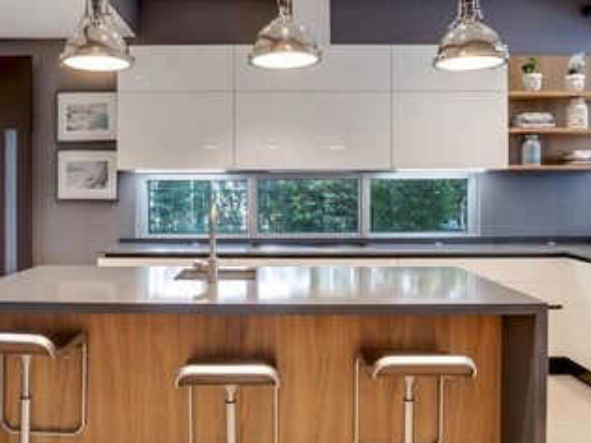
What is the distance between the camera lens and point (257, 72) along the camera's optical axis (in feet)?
13.5

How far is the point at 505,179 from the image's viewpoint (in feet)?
15.4

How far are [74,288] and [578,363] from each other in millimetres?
3395

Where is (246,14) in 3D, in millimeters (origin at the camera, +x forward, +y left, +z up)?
(4369, 380, 1603)

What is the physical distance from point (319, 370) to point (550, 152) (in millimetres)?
3085

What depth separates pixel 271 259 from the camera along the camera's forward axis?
3.99 m

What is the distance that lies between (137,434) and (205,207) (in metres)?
2.38

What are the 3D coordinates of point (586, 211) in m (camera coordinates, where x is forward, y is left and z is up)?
(4.79, -2.26, 0.10)

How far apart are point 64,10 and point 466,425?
10.9 feet

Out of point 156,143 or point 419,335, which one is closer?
point 419,335

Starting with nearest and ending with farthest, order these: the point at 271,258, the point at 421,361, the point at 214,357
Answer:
1. the point at 421,361
2. the point at 214,357
3. the point at 271,258

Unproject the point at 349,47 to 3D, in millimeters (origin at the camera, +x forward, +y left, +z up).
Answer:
(4151, -386, 1255)

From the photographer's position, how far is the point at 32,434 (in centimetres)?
237

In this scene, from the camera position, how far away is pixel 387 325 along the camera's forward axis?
2423 millimetres

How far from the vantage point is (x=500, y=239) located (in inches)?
186

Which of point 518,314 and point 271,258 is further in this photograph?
point 271,258

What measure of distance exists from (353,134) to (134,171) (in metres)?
1.68

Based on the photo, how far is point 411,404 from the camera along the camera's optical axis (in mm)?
2107

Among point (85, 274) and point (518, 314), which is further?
point (85, 274)

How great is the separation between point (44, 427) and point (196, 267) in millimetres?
888

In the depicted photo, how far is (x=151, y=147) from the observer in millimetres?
4122

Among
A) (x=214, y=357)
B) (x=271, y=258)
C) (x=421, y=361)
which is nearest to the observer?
(x=421, y=361)

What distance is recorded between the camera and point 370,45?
422 centimetres
